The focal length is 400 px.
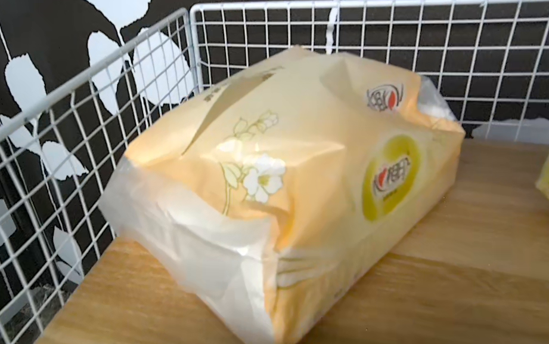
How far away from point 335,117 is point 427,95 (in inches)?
2.09

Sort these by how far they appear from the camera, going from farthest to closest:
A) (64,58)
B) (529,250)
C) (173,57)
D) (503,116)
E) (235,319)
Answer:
(64,58) → (173,57) → (503,116) → (529,250) → (235,319)

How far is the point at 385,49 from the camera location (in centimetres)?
30.6

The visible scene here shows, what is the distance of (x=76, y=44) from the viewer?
413 mm

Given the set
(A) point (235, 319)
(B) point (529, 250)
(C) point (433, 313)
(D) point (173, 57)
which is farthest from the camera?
(D) point (173, 57)

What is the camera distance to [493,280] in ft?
0.53

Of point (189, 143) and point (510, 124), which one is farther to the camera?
point (510, 124)

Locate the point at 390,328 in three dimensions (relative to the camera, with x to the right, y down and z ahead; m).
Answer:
(0.036, 0.047, 0.144)

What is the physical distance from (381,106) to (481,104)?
0.18m

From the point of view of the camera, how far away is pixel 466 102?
308mm

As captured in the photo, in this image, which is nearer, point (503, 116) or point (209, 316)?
point (209, 316)

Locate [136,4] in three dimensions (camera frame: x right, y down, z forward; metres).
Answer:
(-0.133, -0.149, 0.359)

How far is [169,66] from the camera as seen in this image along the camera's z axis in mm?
377

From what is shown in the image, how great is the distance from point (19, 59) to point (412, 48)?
45.3 cm

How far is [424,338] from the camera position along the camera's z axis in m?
0.14

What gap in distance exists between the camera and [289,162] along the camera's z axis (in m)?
0.12

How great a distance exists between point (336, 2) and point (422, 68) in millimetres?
75

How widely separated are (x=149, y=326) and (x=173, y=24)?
284 millimetres

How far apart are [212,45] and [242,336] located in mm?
276

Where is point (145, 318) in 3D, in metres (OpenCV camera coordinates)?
(-0.048, 0.050, 0.144)

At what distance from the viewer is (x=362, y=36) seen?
30.6 cm

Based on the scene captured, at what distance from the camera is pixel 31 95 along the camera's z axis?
0.48 m

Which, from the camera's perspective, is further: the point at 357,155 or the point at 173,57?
the point at 173,57
